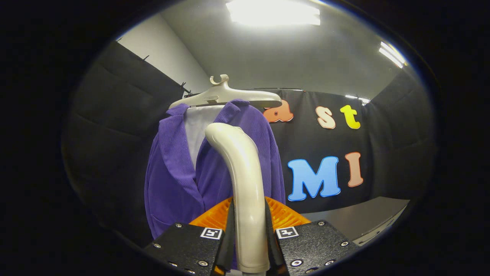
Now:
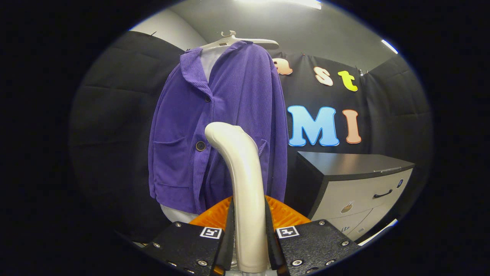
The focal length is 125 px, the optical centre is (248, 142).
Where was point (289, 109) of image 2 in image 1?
[289, 164]
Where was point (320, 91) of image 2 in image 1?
[322, 137]
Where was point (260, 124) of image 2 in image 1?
hidden
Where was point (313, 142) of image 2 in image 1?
[313, 195]
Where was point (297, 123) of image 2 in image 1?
[297, 179]
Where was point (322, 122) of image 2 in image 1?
[323, 174]
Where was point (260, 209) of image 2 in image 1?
on the gripper
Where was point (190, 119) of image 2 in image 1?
[182, 213]
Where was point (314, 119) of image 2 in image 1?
[315, 172]
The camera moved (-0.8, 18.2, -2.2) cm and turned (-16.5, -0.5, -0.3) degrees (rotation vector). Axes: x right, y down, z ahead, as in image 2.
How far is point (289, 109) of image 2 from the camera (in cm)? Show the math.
In image 1: (289, 164)
Lens distortion: too large to triangulate
Depth ≈ 77.8 cm
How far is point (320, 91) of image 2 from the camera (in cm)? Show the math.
In image 1: (322, 137)
Lens distortion: too large to triangulate
Depth ≈ 75.5 cm
